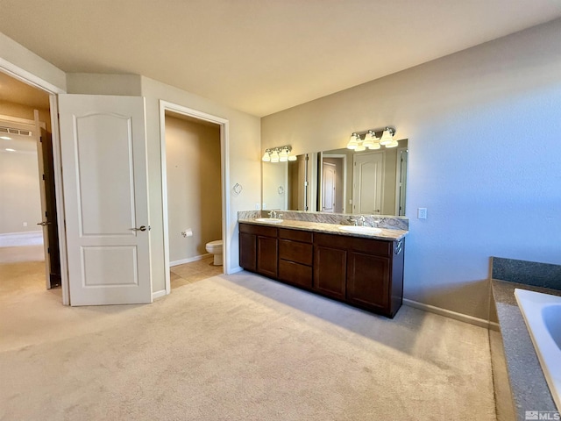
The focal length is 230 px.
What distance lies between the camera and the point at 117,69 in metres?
2.53

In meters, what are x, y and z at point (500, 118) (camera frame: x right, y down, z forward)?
(1.96, -0.82, 2.08)

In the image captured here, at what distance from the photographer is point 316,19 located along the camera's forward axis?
5.87 feet

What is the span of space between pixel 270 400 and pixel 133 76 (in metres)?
3.37

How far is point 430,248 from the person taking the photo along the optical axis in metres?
2.47

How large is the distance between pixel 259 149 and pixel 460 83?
112 inches

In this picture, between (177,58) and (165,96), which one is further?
(165,96)

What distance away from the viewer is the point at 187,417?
1329 millimetres

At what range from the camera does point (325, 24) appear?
6.02 ft

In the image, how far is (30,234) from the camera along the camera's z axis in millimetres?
6789

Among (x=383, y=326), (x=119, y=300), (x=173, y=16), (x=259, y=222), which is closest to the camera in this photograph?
(x=173, y=16)

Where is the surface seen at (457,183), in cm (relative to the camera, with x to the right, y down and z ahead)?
(174, -26, 230)

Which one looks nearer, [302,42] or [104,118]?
[302,42]

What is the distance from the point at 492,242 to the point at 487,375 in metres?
1.12

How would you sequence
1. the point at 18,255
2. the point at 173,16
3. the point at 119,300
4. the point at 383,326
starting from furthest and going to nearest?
the point at 18,255, the point at 119,300, the point at 383,326, the point at 173,16

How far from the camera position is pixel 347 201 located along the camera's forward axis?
3.15 metres

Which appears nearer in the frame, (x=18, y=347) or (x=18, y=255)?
(x=18, y=347)

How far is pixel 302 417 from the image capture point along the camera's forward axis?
4.37 feet

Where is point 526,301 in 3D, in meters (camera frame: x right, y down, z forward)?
(1.70, 0.63, 1.62)

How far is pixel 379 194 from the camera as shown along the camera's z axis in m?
2.86

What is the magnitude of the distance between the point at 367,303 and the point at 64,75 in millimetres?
4119

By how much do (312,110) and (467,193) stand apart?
2.19 metres

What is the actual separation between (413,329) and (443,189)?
1.40 metres
